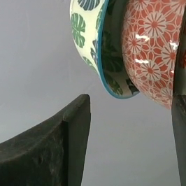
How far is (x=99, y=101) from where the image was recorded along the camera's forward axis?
1.669 ft

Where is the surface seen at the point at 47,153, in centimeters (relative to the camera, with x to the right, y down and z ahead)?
(-1.3, 1.7, 8.5)

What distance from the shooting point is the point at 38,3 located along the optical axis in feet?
1.43

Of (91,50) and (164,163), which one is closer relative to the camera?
(91,50)

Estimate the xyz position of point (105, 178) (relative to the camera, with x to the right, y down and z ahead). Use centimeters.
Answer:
(2.6, 17.0, 57.3)

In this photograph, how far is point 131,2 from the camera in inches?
5.91

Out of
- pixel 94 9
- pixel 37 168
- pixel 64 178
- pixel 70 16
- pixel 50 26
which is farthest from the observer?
pixel 50 26

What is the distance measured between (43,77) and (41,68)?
0.056ft

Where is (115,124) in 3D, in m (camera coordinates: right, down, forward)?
(0.044, 0.058, 0.528)

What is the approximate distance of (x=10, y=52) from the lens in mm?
461

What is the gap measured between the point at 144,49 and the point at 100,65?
0.03 m

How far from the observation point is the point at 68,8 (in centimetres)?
44.3

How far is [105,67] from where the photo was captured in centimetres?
18.1

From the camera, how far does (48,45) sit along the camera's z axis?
1.517 feet

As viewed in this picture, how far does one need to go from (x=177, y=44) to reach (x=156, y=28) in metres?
0.01

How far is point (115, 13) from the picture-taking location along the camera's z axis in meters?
0.16

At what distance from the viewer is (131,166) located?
1.866 feet

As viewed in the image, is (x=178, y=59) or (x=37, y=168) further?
(x=178, y=59)

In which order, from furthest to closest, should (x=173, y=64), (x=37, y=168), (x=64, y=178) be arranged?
(x=173, y=64) > (x=64, y=178) > (x=37, y=168)

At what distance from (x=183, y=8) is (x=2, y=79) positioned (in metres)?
0.40

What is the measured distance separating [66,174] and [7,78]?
0.40 metres

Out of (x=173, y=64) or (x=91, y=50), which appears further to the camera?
(x=91, y=50)

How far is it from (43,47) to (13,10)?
0.234 feet
